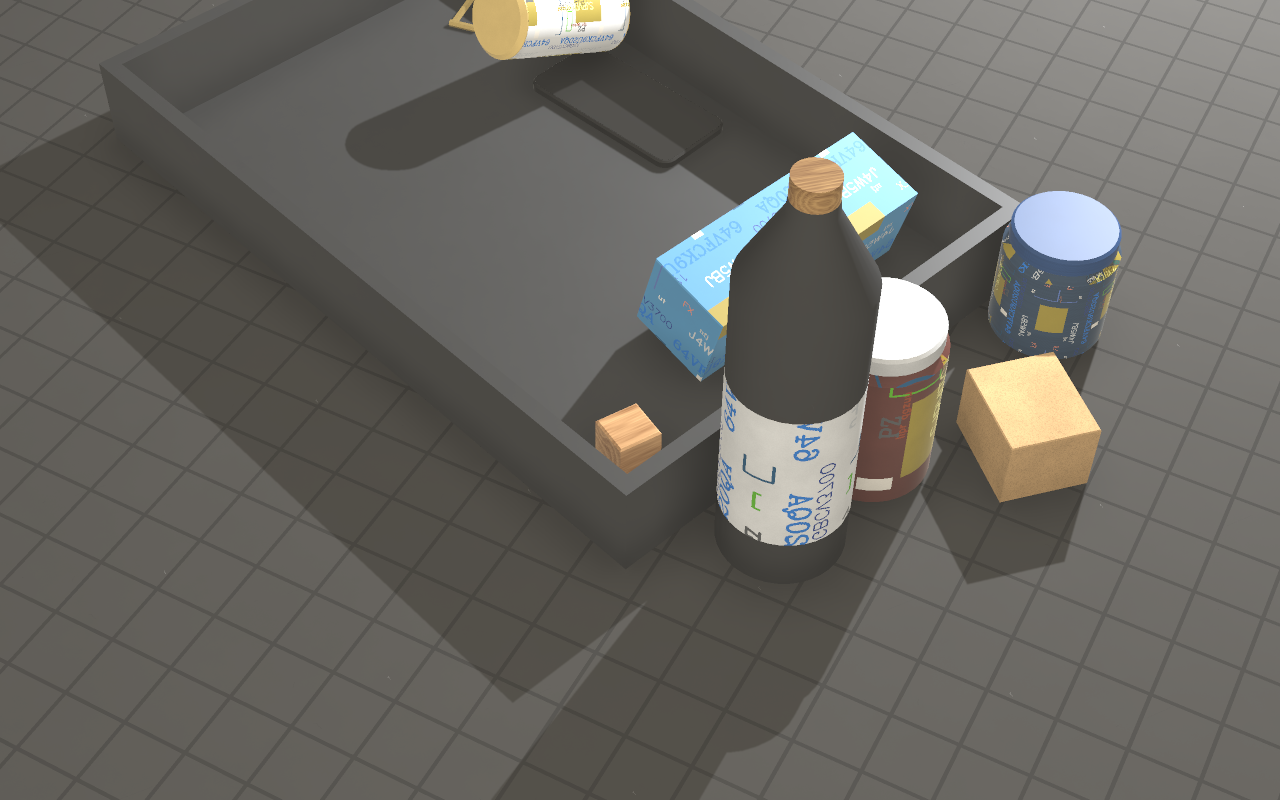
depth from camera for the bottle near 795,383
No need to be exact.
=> I'd say 1.1 meters.
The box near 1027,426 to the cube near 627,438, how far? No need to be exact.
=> Approximately 0.3 meters.
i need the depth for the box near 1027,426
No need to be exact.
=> 1.3 meters, roughly.
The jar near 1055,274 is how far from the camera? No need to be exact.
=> Its depth is about 1.3 meters.
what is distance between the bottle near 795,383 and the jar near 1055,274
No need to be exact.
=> Roughly 0.3 meters.
